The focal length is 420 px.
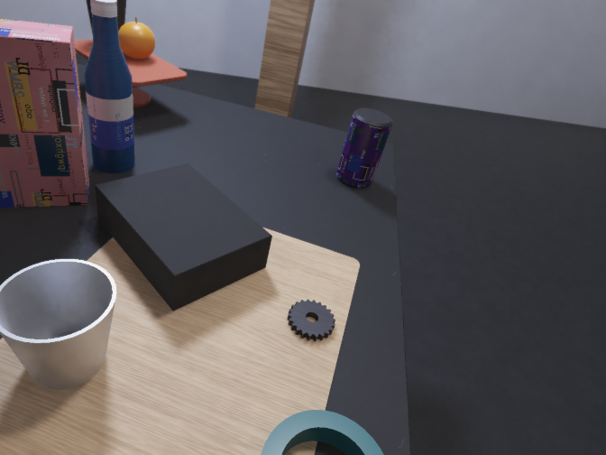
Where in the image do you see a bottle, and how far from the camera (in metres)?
[109,94], 0.556 metres

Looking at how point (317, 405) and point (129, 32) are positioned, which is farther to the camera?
point (129, 32)

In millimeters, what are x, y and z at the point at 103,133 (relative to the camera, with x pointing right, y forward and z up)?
(-280, 586, 132)

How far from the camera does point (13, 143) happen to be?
1.566 feet

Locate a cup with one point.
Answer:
[57, 313]

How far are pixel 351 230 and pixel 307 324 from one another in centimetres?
21.2

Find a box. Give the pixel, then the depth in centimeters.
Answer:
[181, 232], 47.2 centimeters

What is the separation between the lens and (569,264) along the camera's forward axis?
187.8cm

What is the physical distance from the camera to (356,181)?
730 mm

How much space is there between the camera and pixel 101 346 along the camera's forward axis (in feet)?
1.160

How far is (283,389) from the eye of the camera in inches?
15.94

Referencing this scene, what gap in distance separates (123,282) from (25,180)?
18.8 cm

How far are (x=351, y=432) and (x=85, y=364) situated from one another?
230 millimetres

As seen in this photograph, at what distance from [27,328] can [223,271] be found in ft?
0.624

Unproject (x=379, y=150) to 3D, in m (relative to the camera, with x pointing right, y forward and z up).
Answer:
(0.125, 0.702, 0.126)

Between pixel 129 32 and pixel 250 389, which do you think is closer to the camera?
pixel 250 389

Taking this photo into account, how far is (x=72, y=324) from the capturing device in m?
0.397

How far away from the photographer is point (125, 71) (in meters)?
0.560

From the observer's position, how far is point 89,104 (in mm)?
568
